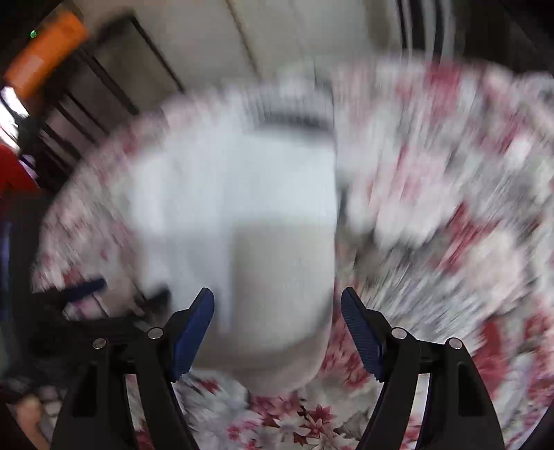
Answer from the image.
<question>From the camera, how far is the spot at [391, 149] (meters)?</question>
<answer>0.149 m</answer>
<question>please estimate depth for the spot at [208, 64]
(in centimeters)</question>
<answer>50.9 cm</answer>
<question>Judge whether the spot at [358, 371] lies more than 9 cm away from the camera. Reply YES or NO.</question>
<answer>YES</answer>
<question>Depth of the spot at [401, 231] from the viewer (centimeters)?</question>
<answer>13.7 cm</answer>
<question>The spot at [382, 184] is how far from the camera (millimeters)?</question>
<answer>148 mm</answer>
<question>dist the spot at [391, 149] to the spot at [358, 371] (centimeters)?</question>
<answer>17.9 cm</answer>
